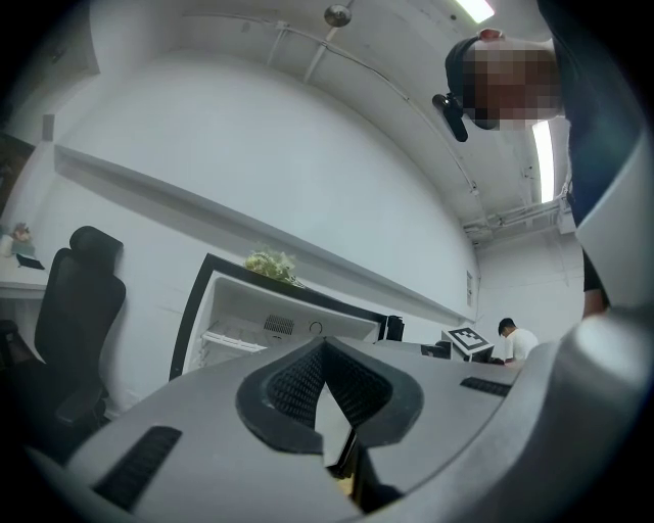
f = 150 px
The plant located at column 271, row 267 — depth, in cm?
41.6cm.
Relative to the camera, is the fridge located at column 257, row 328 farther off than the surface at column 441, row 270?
no
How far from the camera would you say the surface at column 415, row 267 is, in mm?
I'd estimate 1105mm.
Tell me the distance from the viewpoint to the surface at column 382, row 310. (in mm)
The surface at column 382, row 310 sits about 1008mm away.
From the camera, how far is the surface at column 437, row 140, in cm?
Roughly 116.7cm from the viewpoint.
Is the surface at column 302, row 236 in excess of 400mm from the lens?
yes
